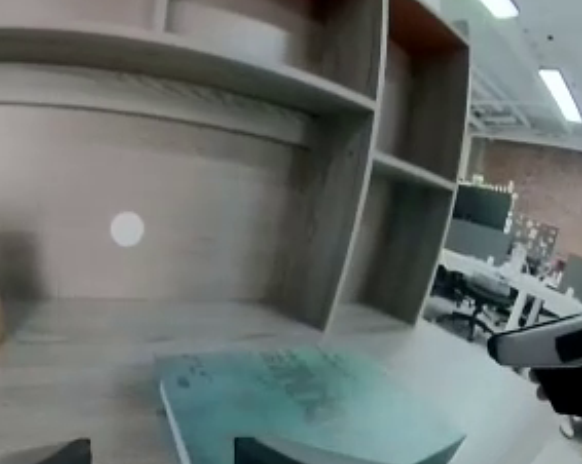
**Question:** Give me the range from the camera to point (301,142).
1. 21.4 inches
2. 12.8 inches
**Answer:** 1

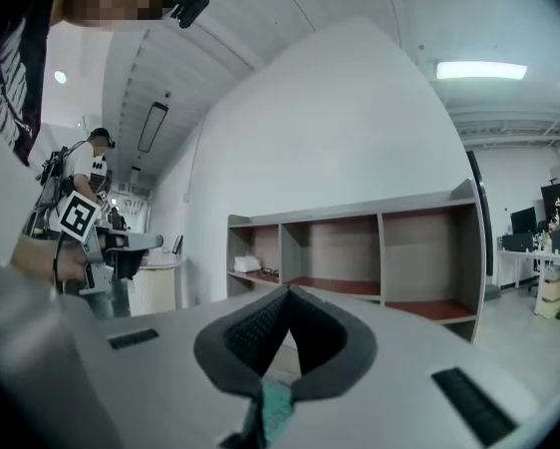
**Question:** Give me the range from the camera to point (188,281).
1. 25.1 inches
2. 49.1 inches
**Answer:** 2

